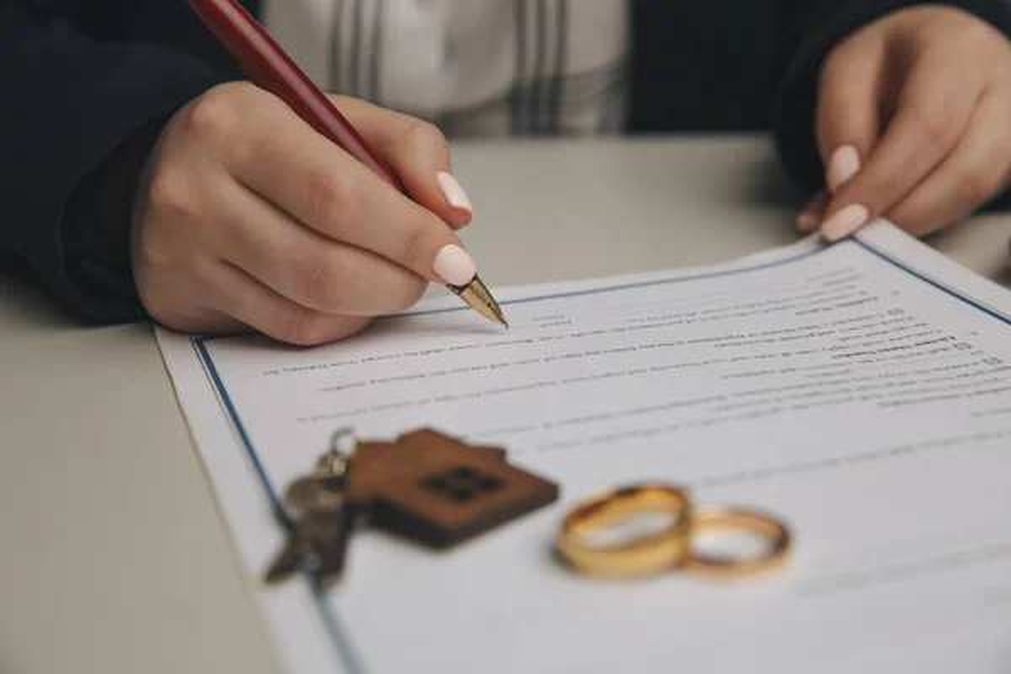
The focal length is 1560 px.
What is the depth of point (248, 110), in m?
0.333
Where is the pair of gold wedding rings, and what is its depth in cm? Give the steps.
Pixel: (668, 538)
Endpoints: (560, 531), (791, 541)
Apparent size = sqrt((791 - 560)^2 + (541 - 531)^2) = 231 px
Physical size ≈ 3.7 cm
Distance = focal length * physical size / apparent size = 1560 * 3.7 / 231 = 25.0 cm
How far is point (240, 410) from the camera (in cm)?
30.5
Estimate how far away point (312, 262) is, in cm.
33.2
